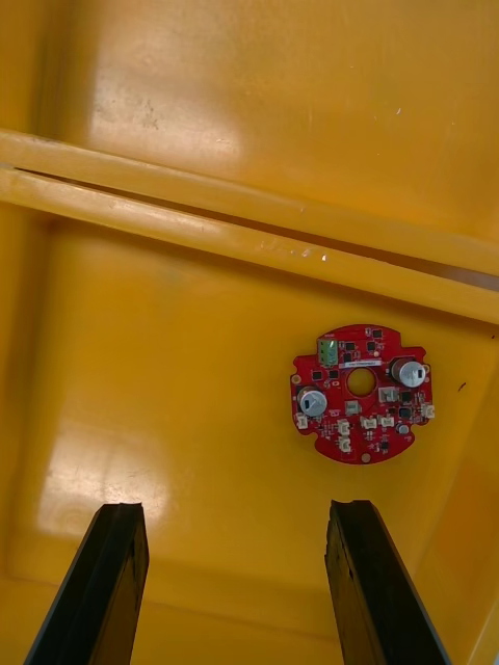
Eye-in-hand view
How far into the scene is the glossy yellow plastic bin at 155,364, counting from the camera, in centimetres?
26.8 centimetres
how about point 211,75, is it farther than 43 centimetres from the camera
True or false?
false
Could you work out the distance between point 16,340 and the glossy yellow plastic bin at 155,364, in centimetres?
8.5 centimetres
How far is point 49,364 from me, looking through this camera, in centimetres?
26.9 centimetres
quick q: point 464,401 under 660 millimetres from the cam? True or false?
true
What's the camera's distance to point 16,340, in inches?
9.7 inches
